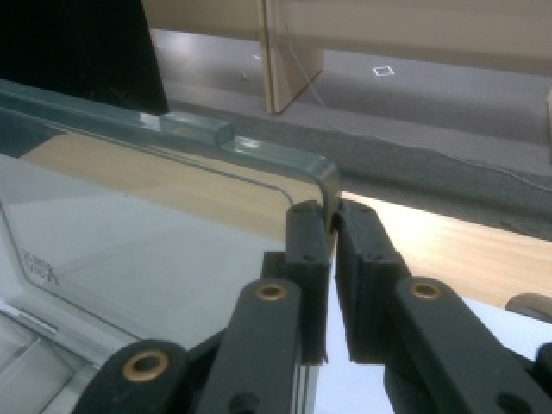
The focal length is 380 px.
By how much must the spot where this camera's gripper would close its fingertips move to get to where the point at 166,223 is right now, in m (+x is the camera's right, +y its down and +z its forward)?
(-0.062, 0.001, 0.055)

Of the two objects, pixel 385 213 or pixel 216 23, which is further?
pixel 216 23

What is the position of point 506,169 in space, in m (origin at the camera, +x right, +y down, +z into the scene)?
(0.864, -0.139, 1.359)

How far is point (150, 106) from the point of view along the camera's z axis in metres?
1.294

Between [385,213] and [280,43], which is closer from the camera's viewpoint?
[385,213]

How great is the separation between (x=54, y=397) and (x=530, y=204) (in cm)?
140.9

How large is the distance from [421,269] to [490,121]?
162.4cm

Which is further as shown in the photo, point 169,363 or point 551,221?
point 551,221

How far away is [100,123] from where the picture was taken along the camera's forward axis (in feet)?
0.518

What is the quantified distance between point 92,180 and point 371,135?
5.006 ft

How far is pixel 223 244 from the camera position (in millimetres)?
156

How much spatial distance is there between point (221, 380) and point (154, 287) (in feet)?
0.473

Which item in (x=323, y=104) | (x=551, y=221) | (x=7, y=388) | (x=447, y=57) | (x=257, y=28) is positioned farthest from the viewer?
(x=323, y=104)

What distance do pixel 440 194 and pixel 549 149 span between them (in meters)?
0.558

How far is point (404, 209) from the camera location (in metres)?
0.337

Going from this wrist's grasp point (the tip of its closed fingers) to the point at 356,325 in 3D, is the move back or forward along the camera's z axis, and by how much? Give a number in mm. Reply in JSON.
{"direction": "back", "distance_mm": 32}

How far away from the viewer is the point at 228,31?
163.3 centimetres

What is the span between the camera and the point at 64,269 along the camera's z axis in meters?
0.206

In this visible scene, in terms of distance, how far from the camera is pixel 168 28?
1769mm

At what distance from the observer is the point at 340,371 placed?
216 millimetres

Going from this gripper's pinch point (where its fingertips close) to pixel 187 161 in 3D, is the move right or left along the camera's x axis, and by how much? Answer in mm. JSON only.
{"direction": "left", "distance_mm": 47}

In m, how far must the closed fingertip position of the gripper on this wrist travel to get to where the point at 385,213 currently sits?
0.240

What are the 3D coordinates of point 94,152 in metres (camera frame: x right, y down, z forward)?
(-0.080, -0.024, 0.169)

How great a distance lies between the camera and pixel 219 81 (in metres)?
2.071

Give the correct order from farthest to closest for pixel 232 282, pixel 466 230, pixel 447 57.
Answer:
pixel 447 57
pixel 466 230
pixel 232 282

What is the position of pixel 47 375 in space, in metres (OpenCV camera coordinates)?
(-0.126, 0.093, 0.212)

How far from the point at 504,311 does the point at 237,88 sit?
191.7 cm
